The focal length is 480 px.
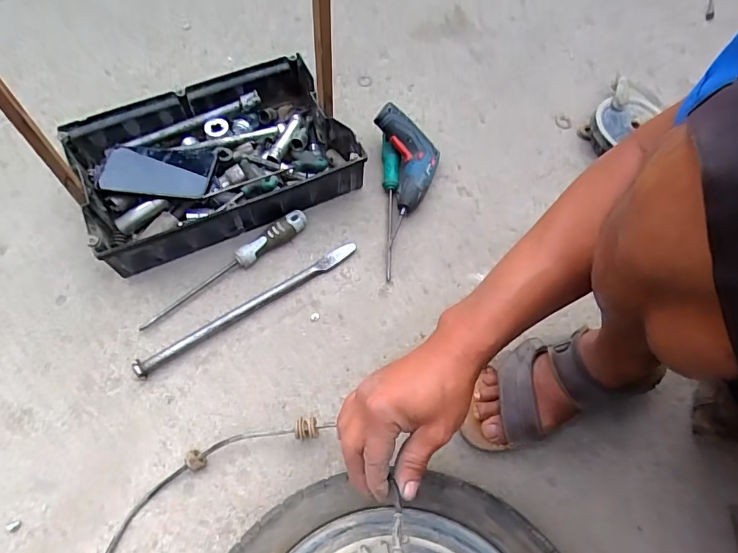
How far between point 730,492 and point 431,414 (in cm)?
42.6

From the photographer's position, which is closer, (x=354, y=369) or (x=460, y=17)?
(x=354, y=369)

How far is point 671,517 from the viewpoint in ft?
1.771

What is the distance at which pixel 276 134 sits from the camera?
683 mm

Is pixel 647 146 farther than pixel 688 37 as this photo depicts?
No

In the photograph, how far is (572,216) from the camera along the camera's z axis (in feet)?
1.288

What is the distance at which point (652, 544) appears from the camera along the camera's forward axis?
0.527 meters

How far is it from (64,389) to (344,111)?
543mm

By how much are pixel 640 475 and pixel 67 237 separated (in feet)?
2.550

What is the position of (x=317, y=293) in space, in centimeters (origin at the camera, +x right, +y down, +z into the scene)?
(-6.9, 2.3, 63.5)

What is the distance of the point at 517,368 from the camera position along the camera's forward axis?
56.4 centimetres

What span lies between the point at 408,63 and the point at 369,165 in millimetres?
213

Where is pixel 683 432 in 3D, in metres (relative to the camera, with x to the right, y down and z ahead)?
(0.382, 0.190, 0.580)

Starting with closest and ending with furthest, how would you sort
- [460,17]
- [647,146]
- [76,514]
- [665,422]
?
[647,146] → [76,514] → [665,422] → [460,17]

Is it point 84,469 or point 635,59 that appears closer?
point 84,469

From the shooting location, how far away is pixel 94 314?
0.604 m

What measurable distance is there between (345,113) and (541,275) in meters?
0.478

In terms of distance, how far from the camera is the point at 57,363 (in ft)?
1.895

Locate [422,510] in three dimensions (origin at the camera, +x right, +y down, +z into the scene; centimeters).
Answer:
(5.3, 23.2, 47.3)

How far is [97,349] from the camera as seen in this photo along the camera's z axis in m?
0.587

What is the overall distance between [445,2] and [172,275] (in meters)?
0.633

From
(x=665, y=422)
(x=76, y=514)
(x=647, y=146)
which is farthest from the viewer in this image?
(x=665, y=422)

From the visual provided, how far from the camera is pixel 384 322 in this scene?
62.6 centimetres
